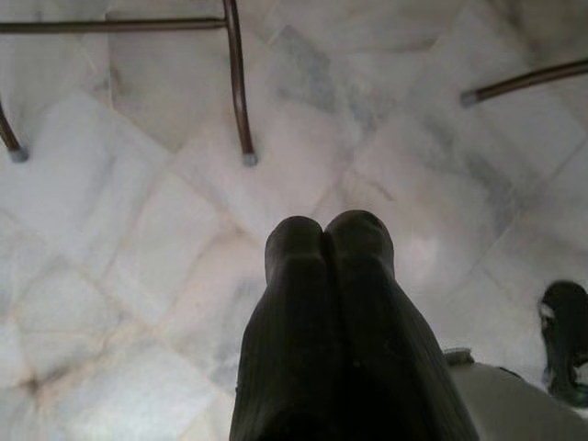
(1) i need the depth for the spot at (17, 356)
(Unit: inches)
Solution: Roughly 25.3 in
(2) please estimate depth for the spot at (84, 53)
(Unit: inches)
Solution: Roughly 26.9 in
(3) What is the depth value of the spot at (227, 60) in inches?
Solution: Roughly 25.9 in
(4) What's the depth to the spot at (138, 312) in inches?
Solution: Roughly 25.2 in
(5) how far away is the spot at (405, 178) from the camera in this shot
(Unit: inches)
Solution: Roughly 24.0 in
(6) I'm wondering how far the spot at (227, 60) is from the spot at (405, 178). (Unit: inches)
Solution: Roughly 14.6 in
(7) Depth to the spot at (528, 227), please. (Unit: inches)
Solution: Roughly 23.5 in
